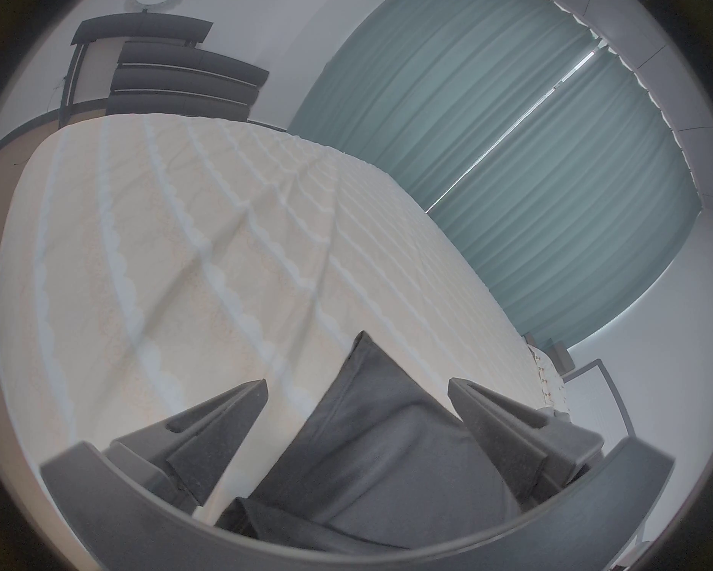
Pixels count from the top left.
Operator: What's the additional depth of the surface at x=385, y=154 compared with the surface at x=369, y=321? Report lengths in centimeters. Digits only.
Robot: 112.5
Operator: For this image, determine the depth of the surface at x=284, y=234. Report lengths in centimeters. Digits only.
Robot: 23.7
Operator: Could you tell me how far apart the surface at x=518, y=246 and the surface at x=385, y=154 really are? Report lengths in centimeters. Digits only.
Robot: 120.3
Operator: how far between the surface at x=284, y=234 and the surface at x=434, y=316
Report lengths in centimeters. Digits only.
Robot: 30.5
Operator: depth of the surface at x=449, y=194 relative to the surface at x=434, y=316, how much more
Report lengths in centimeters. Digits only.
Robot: 88.7
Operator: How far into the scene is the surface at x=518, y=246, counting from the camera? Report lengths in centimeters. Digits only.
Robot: 113.3
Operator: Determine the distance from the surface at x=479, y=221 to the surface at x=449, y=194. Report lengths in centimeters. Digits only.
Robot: 28.6
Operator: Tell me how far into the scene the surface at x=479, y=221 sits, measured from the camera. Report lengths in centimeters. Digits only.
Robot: 121.4
